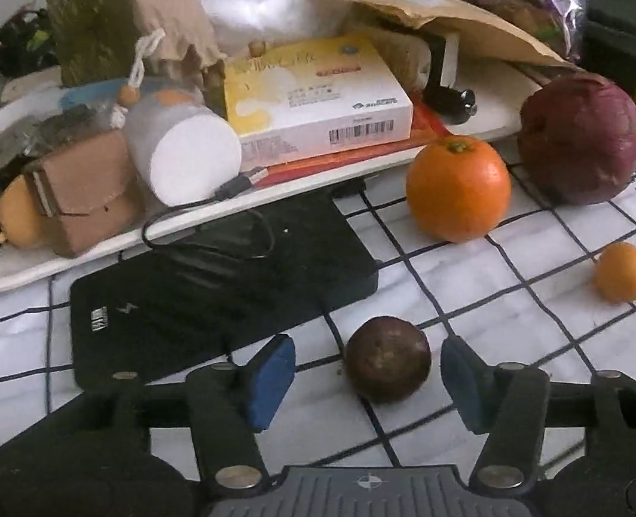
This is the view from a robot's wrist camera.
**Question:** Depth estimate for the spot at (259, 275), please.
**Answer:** Around 20.4 cm.

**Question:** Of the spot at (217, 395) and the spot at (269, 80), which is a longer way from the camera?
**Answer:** The more distant is the spot at (269, 80).

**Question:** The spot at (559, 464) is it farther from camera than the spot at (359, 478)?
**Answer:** Yep.

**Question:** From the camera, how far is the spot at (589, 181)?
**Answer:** Somewhere near 19.5 cm.

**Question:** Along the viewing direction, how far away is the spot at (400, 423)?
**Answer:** Depth: 15.9 cm.

